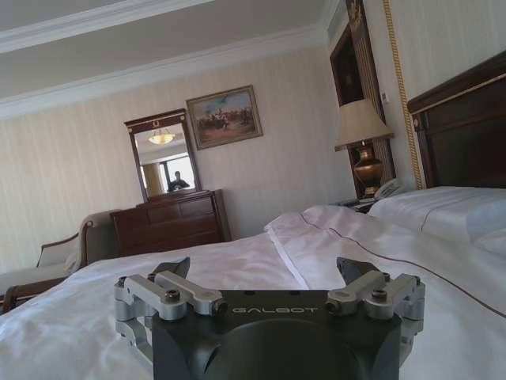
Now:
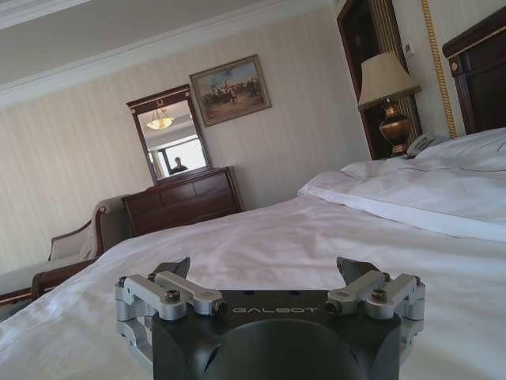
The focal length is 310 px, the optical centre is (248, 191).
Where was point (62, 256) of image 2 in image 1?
[49, 264]
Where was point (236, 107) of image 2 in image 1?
[229, 133]
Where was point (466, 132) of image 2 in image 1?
[427, 186]
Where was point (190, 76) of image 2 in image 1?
[187, 101]
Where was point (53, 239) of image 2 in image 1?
[43, 246]
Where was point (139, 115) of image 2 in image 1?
[135, 135]
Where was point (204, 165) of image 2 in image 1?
[193, 186]
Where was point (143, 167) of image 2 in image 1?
[135, 184]
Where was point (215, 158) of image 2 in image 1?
[204, 181]
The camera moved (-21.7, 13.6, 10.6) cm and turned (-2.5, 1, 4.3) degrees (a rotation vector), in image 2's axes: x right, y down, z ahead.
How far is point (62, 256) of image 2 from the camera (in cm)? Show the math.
Match in image 1: (49, 264)
Lens distortion: small
With the camera's turn undone = (49, 264) rotated by (2.5, -1, -4.3) degrees = (49, 265)
Shift in x = 49 - 62 = -13 px
Pixels from centre = 49 - 248 = -199 px
Depth = (focal length * move right - pixels from centre * move ahead) / shift = (310 * (-21.7) - (-199) * 10.6) / (-13) = (-6727 - (-2109.4)) / (-13) = -4617.6 / (-13) = 355.2 cm
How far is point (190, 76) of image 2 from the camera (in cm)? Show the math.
Match in image 1: (187, 101)
Lens distortion: small
With the camera's turn undone = (187, 101) rotated by (2.5, -1, -4.3) degrees = (173, 91)
Shift in x = 173 - 190 = -17 px
Pixels from centre = 173 - 248 = -75 px
Depth = (focal length * move right - pixels from centre * move ahead) / shift = (310 * (-21.7) - (-75) * 10.6) / (-17) = (-6727 - (-795)) / (-17) = -5932 / (-17) = 348.9 cm
